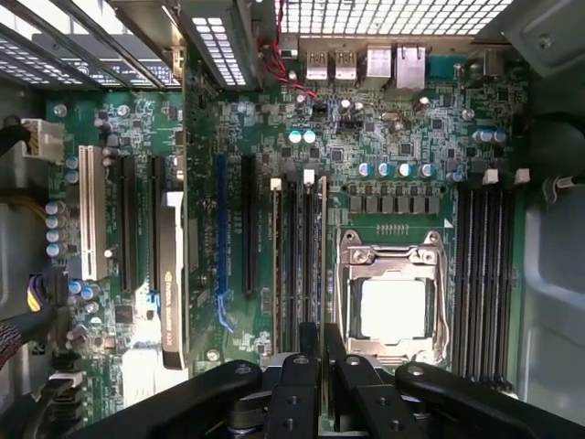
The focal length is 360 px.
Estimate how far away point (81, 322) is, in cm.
24.5
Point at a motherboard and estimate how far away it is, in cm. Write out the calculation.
Position in the image: (226, 219)
Edges: (47, 249), (521, 216)
Apparent size = √((521 − 47)² + (249 − 216)²) = 475 px
Actual size ≈ 31.6 cm
Distance from the camera = focal length × actual size / apparent size = 360 × 31.6 / 475 = 23.9 cm
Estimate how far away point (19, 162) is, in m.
0.216
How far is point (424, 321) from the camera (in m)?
0.241
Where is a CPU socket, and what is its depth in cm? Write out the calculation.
Position in the image: (393, 297)
Edges: (392, 245), (392, 366)
Apparent size = 366 − 245 = 121 px
Actual size ≈ 8.2 cm
Distance from the camera = focal length × actual size / apparent size = 360 × 8.2 / 121 = 24.4 cm
